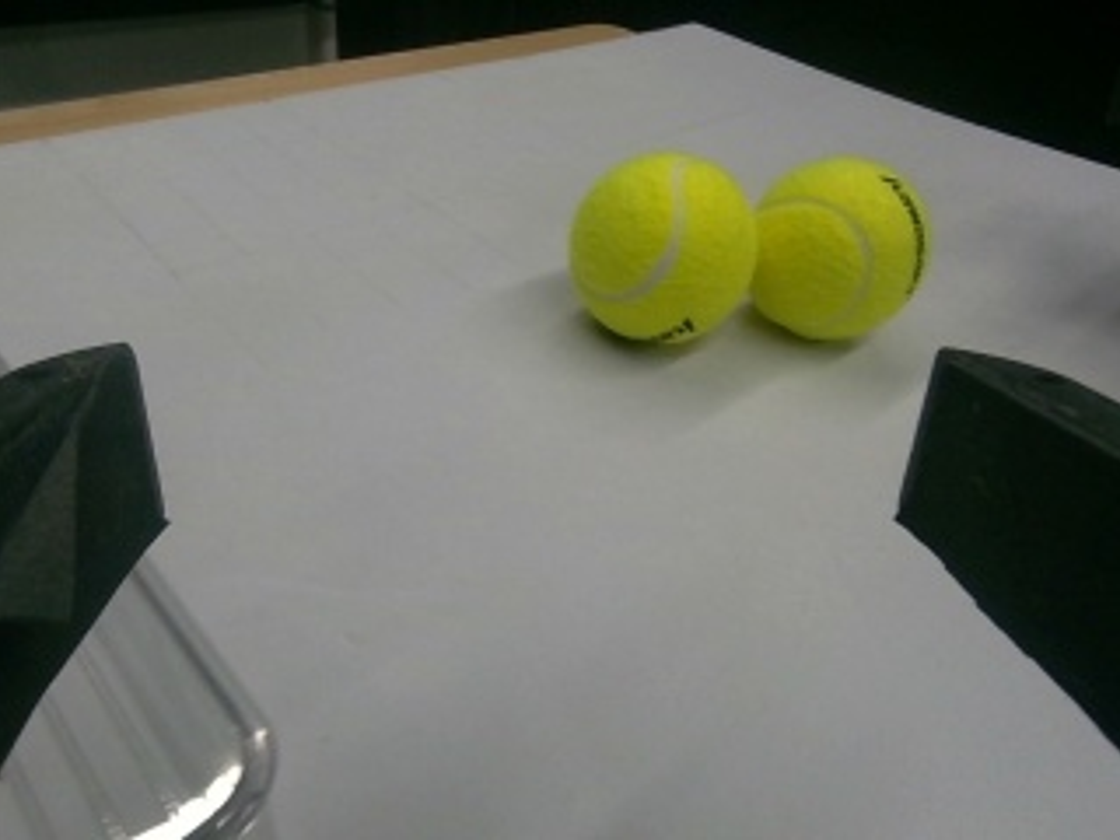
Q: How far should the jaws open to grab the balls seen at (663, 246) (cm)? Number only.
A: 6.3
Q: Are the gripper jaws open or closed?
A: Open
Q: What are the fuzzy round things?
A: Tennis balls
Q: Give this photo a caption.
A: Two yellow tennis balls sit side by side on a white surface, seen between dark gripper jaws.
